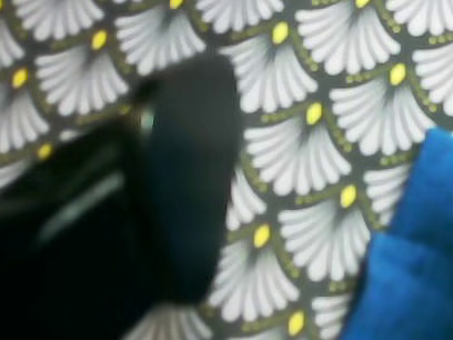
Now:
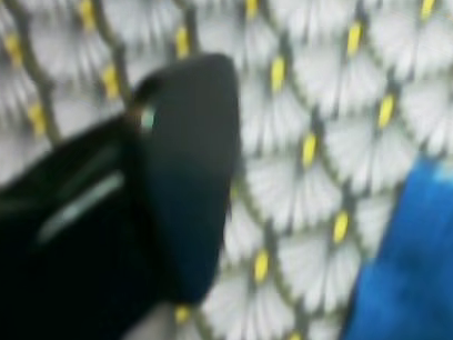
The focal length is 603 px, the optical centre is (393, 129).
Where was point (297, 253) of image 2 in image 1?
[300, 217]
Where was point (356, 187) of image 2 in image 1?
[366, 148]
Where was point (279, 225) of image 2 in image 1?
[281, 188]
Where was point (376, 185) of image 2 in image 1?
[388, 146]
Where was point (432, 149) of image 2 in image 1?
[450, 109]
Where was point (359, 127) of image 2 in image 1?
[368, 89]
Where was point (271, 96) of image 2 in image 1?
[273, 58]
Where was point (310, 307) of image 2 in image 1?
[315, 274]
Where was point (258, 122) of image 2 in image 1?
[259, 86]
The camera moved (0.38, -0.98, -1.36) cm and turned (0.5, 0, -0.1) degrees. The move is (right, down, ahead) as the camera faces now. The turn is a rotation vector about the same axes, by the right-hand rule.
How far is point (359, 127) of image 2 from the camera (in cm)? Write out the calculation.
In image 1: (368, 89)
Lens distortion: small
With the camera's turn undone = (368, 89) rotated by (-0.5, 0, 0.1) degrees = (368, 94)
Shift in y = 94 - 127 = -33 px
Pixels from centre = 94 - 129 = -35 px
Depth = (focal length * move down - pixels from centre * move ahead) / shift = (603 * (-0.98) - (-35) * (-1.36)) / (-33) = (-590.94 - 47.6) / (-33) = -638.54 / (-33) = 19.3 cm
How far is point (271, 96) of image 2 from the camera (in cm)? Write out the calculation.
In image 1: (273, 58)
Lens distortion: small
With the camera's turn undone = (273, 58) rotated by (-0.5, 0, 0.1) degrees = (273, 63)
Shift in y = 63 - 96 = -33 px
Pixels from centre = 63 - 129 = -66 px
Depth = (focal length * move down - pixels from centre * move ahead) / shift = (603 * (-0.98) - (-66) * (-1.36)) / (-33) = (-590.94 - 89.76) / (-33) = -680.7 / (-33) = 20.6 cm
